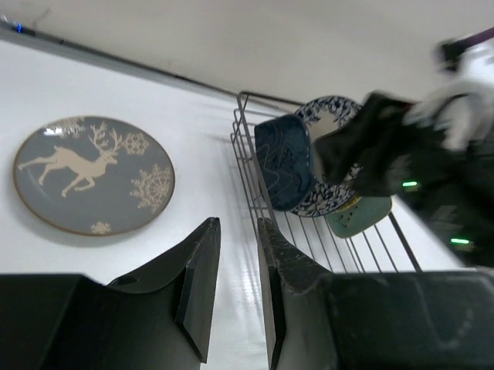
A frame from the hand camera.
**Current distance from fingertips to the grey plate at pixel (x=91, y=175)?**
Roughly 36.5 centimeters

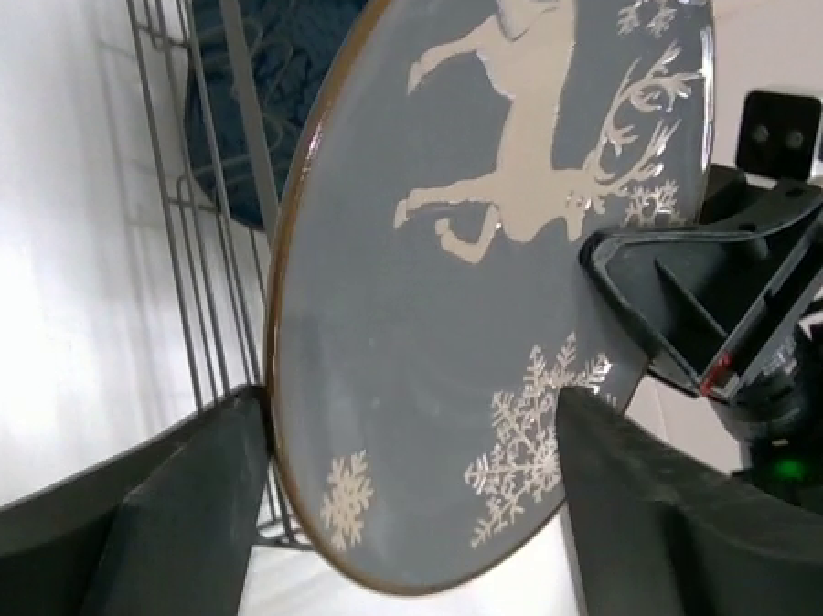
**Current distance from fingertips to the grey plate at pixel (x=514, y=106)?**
Roughly 7.8 centimeters

